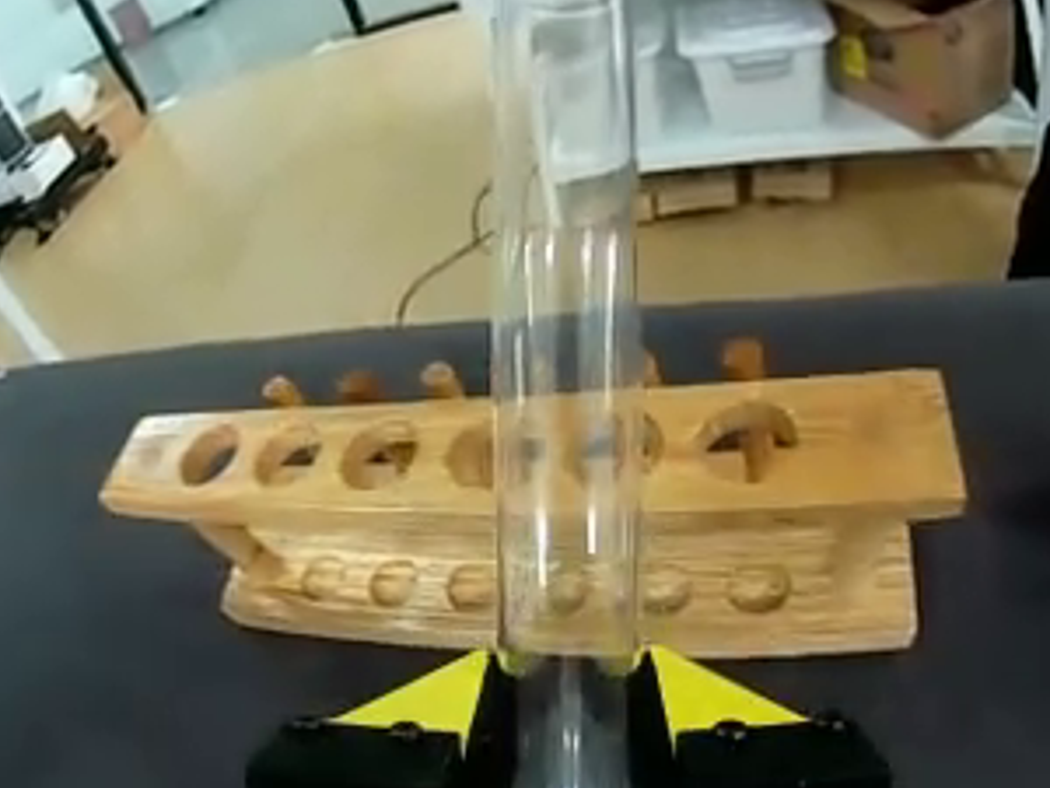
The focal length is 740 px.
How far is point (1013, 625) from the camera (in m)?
0.190
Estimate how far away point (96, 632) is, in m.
0.265
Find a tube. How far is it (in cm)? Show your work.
Location: (561, 341)
Endpoints: (498, 528), (638, 528)
Span in pixels = 638 − 498 = 140 px
Physical span ≈ 2.0 cm
Distance from the camera = focal length × physical span / span in pixels = 740 × 2.0 / 140 = 10.6 cm
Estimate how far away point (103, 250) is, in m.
2.402
